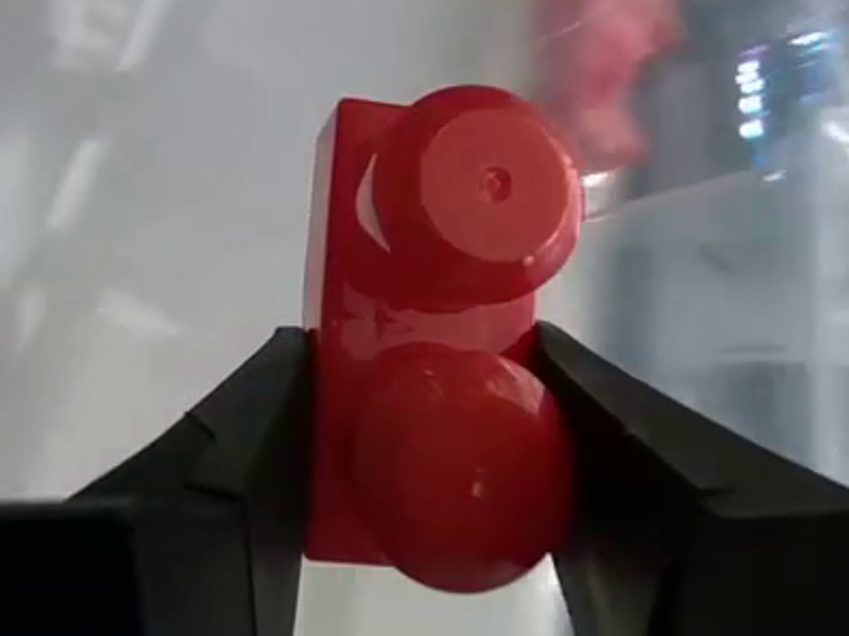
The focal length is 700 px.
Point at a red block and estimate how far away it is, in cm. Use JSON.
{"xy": [447, 216], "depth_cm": 8.4}
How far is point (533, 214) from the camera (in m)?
0.086
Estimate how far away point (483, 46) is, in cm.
35.2
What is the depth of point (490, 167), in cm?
8.6
